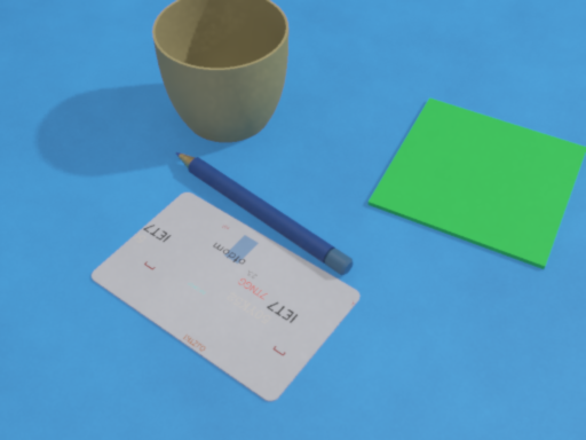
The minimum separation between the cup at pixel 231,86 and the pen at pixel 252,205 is 0.5 in.
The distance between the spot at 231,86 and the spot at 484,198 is 4.3 in.
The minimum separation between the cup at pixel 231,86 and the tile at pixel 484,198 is 2.2 in.
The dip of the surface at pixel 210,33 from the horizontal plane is 84°.
